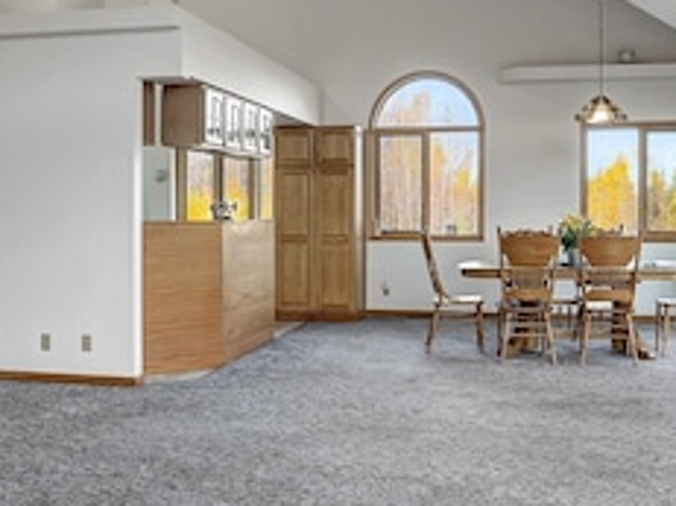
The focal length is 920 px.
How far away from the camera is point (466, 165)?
1016cm

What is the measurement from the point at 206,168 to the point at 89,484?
403 cm

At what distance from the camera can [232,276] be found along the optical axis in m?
7.24

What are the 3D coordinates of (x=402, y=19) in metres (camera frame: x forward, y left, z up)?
(10.11, -0.71, 2.63)

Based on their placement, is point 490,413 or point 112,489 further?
point 490,413

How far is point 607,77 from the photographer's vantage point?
31.9 feet

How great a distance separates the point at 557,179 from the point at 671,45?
188cm

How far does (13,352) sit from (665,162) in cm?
692

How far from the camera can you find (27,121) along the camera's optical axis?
253 inches

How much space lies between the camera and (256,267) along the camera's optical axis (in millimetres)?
7956

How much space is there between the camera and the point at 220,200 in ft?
26.3

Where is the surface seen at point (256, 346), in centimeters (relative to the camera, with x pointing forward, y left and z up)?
(799, 72, -80)

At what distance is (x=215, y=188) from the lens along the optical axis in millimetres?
7933

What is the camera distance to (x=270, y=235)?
27.6 feet

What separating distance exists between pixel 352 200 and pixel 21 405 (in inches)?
209

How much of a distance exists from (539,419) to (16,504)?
9.45ft

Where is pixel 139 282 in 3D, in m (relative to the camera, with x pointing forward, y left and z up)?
(6.35, 1.38, -0.19)

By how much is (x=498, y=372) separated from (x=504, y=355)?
626 millimetres

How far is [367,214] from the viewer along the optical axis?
10330 millimetres

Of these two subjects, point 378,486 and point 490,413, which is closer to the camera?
point 378,486
